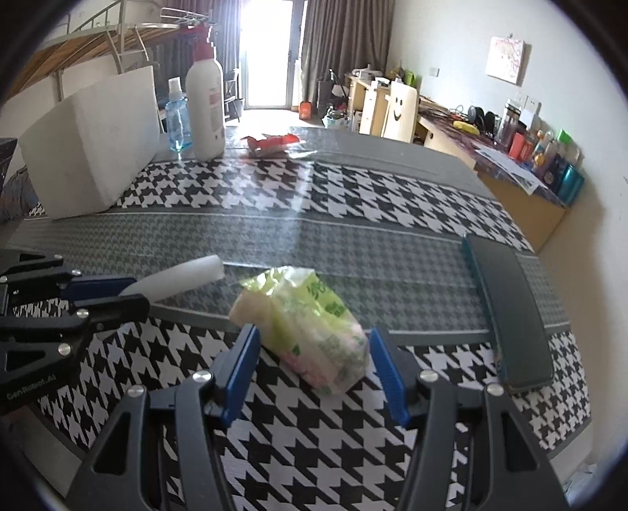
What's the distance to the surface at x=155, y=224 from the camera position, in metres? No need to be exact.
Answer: roughly 0.20 metres
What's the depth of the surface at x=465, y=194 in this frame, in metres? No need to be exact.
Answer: roughly 0.30 metres
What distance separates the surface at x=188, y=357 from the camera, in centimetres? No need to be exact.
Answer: roughly 12 centimetres
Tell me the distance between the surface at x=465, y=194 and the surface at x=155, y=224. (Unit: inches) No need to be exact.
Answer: roughly 16 inches
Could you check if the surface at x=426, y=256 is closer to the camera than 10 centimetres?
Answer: nope
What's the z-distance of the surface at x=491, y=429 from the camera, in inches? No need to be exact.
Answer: roughly 2 inches
